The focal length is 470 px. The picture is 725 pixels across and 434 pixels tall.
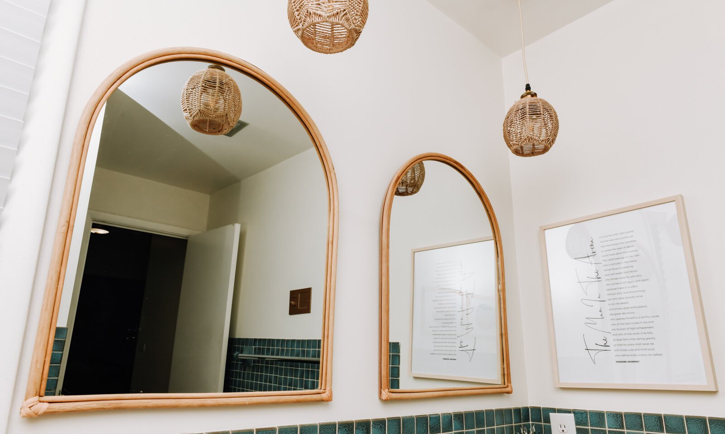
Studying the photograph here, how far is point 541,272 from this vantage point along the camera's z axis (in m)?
2.05

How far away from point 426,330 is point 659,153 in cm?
111

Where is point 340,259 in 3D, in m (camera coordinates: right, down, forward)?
(-0.07, 0.13, 1.45)

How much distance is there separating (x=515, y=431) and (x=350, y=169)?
1.23 meters

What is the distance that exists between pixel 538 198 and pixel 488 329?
2.17 ft

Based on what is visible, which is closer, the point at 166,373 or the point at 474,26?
the point at 166,373

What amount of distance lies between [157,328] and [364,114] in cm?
96

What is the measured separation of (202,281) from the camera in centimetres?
119

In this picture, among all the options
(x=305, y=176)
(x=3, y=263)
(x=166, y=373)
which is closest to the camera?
(x=3, y=263)

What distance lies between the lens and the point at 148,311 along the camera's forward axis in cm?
108

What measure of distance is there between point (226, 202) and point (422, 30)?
123 centimetres

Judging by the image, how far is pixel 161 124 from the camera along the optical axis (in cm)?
117

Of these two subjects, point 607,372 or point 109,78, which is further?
point 607,372

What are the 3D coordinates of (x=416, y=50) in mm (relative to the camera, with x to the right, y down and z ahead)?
(221, -688, 1944)

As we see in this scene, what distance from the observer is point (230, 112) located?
128cm

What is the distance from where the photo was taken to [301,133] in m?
1.44

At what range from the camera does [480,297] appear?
6.11 feet

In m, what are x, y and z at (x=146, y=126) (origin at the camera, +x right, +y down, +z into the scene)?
(-0.52, -0.22, 1.14)

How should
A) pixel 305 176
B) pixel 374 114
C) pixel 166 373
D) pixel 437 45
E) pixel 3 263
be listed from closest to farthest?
pixel 3 263, pixel 166 373, pixel 305 176, pixel 374 114, pixel 437 45

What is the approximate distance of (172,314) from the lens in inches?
43.8

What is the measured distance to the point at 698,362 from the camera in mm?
1552

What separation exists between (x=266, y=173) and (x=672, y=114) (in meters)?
1.53

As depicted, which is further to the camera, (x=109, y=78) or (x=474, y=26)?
(x=474, y=26)
